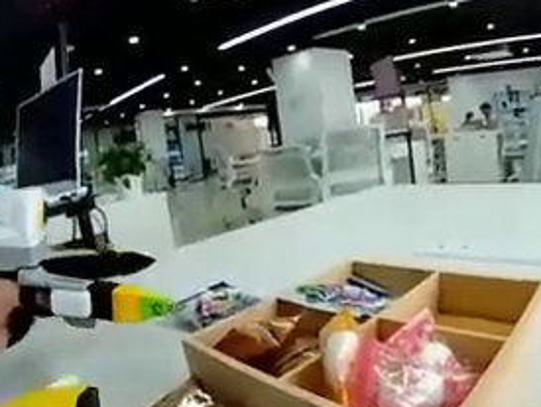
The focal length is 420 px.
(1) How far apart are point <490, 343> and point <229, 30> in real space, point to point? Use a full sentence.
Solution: A string stretched from point <490, 343> to point <229, 30> would measure 5.45 m.
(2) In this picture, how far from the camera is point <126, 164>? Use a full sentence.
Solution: In this image, the depth of point <126, 164> is roughly 2.14 m.
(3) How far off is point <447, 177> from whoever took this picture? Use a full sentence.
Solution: Looking through the camera, point <447, 177> is about 5.25 m away.
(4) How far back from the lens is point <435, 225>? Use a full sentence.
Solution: Point <435, 225> appears at a camera distance of 0.67 m.
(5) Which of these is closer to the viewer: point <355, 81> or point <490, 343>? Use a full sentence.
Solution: Looking at point <355, 81> and point <490, 343>, the camera sits closer to point <490, 343>.
